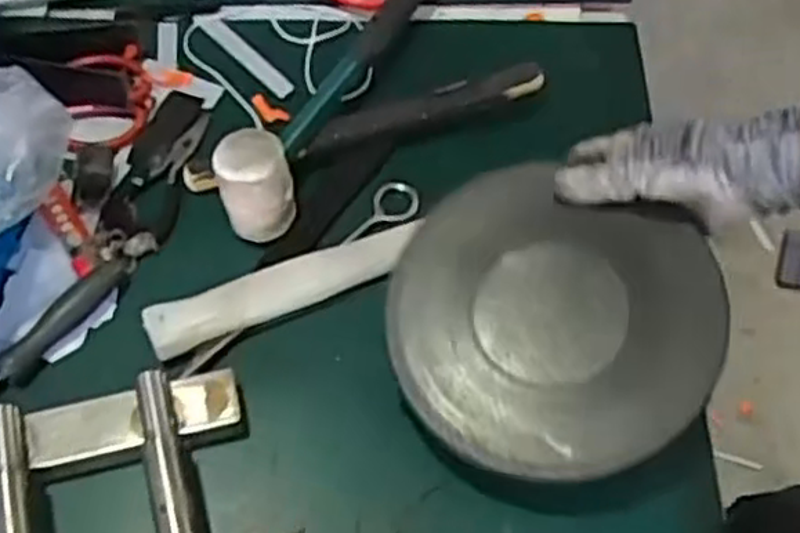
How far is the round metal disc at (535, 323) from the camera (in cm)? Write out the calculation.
Opposite edges: (384, 323), (730, 323)
Physical size ≈ 20.7 cm
Apparent size = 730 − 384 = 346 px
Focal length ≈ 910 px
Distance from the camera = focal length × physical size ÷ apparent size = 910 × 20.7 ÷ 346 = 54.4 cm
